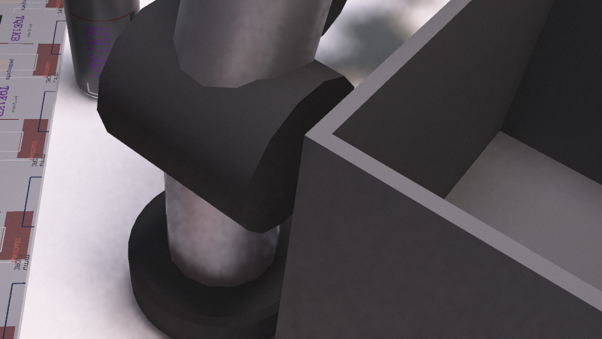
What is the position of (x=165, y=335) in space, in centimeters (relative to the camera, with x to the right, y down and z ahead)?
(-8.2, 10.0, 46.0)

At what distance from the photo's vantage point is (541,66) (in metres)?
0.547

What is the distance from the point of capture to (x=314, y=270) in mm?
325

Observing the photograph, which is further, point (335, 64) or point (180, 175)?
point (335, 64)

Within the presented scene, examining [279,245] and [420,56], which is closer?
[420,56]

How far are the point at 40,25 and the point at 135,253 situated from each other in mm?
1712

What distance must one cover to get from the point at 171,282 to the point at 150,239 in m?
0.034

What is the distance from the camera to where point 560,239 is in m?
0.536

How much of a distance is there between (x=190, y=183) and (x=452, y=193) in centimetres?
25.1

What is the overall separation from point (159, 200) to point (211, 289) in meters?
0.074

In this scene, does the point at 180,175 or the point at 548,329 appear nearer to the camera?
the point at 548,329

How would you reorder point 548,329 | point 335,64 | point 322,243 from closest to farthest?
1. point 548,329
2. point 322,243
3. point 335,64

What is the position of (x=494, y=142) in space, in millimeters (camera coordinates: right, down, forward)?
(150, -21, 594)

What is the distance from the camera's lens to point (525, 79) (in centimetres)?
56.2

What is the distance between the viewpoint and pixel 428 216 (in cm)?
26.0

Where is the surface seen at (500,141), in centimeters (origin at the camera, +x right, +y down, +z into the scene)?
(15.6, -2.2, 59.6)

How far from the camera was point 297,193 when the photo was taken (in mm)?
299

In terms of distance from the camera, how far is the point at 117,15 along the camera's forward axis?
53.0 centimetres

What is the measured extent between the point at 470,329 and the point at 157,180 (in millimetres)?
309

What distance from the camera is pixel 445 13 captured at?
33.3cm

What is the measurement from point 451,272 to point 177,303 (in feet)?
0.690

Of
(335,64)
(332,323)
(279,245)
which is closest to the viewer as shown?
(332,323)

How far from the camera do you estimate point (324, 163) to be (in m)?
0.278
